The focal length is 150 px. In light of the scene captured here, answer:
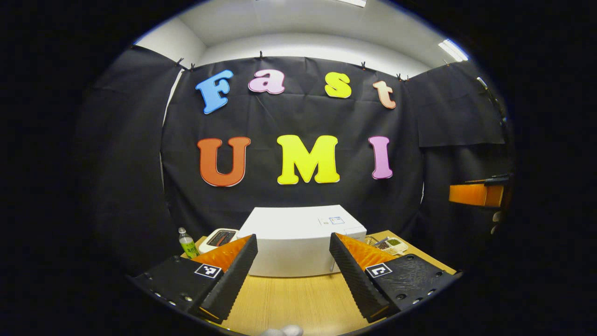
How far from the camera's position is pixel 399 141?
2.615ft

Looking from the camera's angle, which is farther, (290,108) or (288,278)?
(290,108)

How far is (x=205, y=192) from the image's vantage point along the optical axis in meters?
0.676

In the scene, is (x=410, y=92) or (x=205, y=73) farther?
(x=410, y=92)

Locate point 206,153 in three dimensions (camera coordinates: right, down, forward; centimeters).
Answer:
(-48.0, -9.9, 67.6)

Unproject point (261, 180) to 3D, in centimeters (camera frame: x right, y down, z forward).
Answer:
(-18.2, 5.8, 74.2)

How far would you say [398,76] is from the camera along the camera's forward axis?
2.674ft

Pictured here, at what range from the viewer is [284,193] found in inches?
29.97

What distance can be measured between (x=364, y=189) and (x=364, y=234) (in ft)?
1.515

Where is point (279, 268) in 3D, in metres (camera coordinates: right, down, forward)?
(-0.059, 0.363, 0.384)

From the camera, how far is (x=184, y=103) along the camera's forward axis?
2.048 ft

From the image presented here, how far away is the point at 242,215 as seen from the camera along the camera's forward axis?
71.7 centimetres

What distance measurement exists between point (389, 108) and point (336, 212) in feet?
2.843

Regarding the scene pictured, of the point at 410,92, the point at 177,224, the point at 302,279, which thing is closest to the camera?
the point at 302,279

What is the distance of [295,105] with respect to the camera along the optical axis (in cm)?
75.7

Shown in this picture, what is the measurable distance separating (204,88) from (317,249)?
108.0cm

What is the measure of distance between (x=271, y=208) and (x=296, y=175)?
0.819ft

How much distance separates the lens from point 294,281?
1.293 feet

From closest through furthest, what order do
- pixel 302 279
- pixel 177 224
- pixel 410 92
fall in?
pixel 302 279 < pixel 177 224 < pixel 410 92

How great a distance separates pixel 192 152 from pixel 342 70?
1112mm

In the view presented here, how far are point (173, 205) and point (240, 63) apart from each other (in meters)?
1.094

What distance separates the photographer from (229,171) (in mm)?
712

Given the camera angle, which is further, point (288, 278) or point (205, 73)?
point (205, 73)
